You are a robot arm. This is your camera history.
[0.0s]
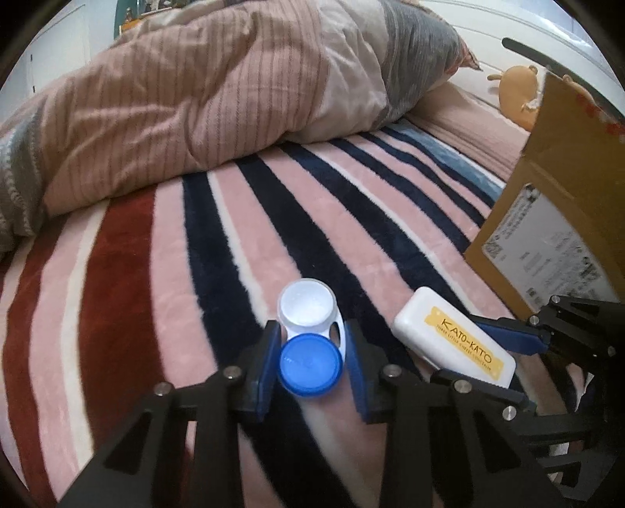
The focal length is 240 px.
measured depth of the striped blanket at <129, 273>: 147 mm
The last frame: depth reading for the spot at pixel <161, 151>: 204 mm
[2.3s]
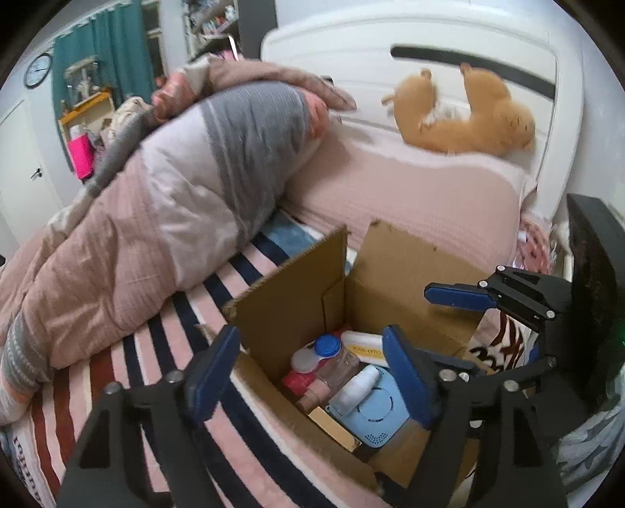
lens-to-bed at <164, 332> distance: 345 mm
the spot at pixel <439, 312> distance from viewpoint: 197 mm
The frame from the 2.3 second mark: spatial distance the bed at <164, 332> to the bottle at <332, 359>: 291 mm
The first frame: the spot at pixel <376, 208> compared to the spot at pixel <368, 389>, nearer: The spot at pixel <368, 389>
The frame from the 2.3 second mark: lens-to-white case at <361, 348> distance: 260 mm
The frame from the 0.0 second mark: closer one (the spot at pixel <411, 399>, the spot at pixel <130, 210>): The spot at pixel <411, 399>
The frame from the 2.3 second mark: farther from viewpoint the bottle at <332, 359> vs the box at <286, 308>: The bottle
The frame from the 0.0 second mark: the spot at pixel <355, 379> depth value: 85 mm
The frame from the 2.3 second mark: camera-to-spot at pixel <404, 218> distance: 376 mm
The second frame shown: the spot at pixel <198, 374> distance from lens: 77 mm
